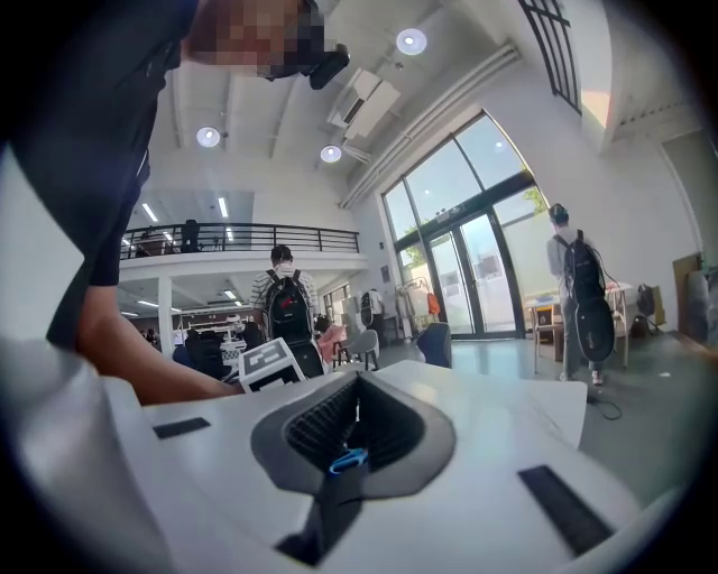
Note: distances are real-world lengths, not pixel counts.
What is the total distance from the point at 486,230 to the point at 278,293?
11.568 ft

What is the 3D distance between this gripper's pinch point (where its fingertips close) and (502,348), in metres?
3.382

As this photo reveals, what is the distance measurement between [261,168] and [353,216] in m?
3.468

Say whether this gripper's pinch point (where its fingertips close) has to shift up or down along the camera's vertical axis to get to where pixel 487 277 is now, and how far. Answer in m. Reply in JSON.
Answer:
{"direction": "up", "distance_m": 0.247}

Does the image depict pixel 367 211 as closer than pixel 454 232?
No

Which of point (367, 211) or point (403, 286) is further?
point (367, 211)

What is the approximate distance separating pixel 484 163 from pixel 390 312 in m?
4.106

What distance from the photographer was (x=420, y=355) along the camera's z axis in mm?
3084

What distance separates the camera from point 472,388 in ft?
1.350

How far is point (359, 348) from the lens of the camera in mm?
1972

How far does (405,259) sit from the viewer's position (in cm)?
438.0

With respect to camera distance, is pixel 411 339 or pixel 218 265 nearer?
pixel 218 265

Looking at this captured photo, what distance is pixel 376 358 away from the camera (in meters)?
1.682

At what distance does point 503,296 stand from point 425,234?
84.19 inches

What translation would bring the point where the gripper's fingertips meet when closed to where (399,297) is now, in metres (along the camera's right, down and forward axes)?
(0.956, 0.198, 4.044)

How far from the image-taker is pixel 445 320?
11.673ft

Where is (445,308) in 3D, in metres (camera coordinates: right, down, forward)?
(1.885, 0.477, 3.557)

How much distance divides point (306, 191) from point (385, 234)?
3005 millimetres

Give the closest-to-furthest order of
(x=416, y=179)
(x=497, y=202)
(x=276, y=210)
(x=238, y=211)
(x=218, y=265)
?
(x=497, y=202), (x=218, y=265), (x=416, y=179), (x=276, y=210), (x=238, y=211)

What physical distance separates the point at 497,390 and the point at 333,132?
234.99 inches

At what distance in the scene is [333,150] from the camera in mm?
3543

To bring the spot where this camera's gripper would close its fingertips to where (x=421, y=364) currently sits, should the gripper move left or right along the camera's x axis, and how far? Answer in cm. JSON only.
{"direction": "right", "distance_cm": 28.1}

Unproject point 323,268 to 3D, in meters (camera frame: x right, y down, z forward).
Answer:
(-0.984, -0.494, 4.284)

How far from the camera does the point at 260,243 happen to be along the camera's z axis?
3.921m

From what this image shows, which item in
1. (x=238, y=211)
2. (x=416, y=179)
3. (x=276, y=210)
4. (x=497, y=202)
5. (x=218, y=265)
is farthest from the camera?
(x=238, y=211)

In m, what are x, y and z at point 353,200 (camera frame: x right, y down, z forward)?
(-0.263, -2.923, 5.271)

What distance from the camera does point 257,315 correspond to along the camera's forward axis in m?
1.073
